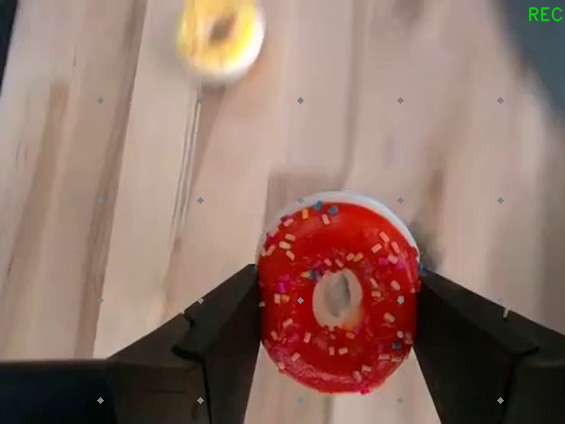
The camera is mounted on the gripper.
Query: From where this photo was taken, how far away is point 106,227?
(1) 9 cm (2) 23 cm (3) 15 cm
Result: (2)
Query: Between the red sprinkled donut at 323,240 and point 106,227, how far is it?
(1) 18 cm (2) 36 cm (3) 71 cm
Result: (1)
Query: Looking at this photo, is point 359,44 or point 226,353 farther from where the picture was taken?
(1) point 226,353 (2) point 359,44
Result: (2)
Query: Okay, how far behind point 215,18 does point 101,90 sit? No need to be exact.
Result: 4 cm.
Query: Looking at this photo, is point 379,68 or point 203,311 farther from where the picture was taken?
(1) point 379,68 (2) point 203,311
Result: (1)
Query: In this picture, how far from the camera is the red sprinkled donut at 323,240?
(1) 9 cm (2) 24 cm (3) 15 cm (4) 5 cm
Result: (1)
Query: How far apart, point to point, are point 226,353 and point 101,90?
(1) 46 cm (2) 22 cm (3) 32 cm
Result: (2)
